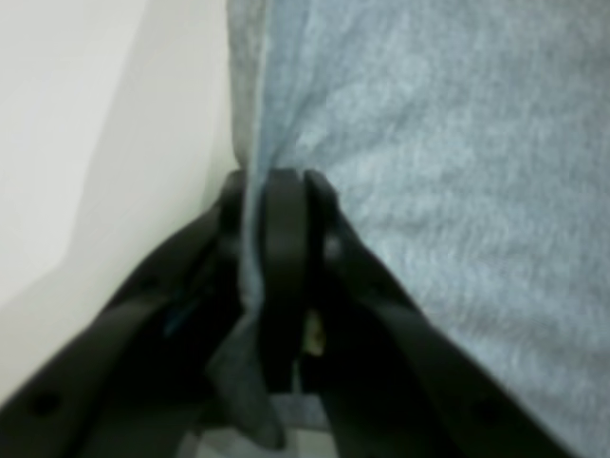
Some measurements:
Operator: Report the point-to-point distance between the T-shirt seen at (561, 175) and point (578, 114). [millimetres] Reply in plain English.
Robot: About 21 millimetres apart.
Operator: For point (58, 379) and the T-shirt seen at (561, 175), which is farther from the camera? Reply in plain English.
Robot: That's the T-shirt seen at (561, 175).
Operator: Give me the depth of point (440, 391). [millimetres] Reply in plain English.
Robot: It's about 67 millimetres away.
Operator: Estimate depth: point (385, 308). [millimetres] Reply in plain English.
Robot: 82 millimetres.
